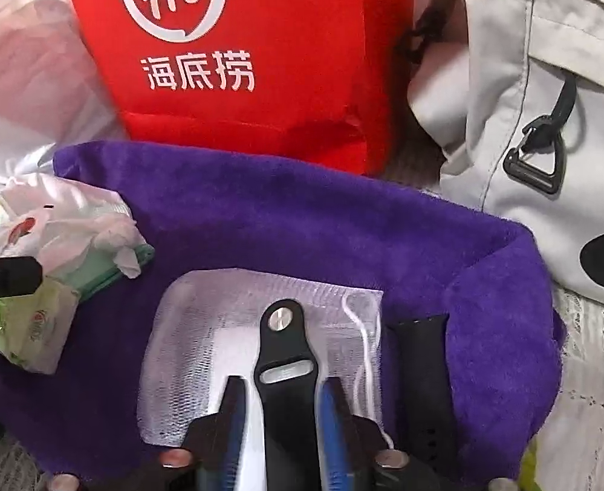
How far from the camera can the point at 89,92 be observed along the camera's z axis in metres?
0.285

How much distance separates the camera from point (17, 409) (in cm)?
13.6

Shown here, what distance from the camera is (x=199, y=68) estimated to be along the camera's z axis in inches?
8.49

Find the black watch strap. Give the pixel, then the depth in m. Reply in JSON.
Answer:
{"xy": [285, 366], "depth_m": 0.138}

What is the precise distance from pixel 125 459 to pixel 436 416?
0.483ft

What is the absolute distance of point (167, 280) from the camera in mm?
215

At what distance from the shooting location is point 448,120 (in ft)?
0.658

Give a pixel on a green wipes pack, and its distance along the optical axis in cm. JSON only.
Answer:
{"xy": [34, 323], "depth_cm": 16.5}

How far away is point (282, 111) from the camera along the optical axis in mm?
217

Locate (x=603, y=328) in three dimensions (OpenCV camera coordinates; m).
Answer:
(0.192, 0.044, 0.174)

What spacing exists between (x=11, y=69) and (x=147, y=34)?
0.475ft

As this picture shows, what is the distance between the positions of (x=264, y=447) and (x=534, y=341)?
0.390ft

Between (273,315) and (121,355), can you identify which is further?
(121,355)

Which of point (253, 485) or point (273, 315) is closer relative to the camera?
point (253, 485)

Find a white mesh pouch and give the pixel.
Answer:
(210, 329)

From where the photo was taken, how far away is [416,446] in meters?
0.132

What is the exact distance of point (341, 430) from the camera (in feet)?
0.279

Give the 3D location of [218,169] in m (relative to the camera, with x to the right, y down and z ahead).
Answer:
(-0.055, -0.052, 0.243)

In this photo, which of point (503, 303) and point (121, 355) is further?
point (121, 355)

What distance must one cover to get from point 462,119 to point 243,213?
0.151 m

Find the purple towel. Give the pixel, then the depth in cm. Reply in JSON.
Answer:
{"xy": [276, 221], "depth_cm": 23.6}

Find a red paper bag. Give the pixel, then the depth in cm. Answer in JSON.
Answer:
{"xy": [252, 21], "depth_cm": 17.8}
